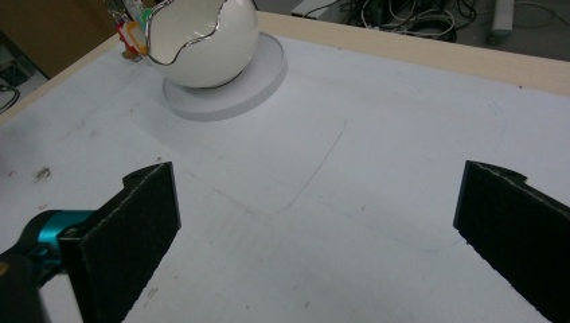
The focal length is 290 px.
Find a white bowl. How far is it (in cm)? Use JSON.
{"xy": [205, 47], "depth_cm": 29.0}
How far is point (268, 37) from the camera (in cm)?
40.5
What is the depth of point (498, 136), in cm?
25.5
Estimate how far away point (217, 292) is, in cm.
22.6
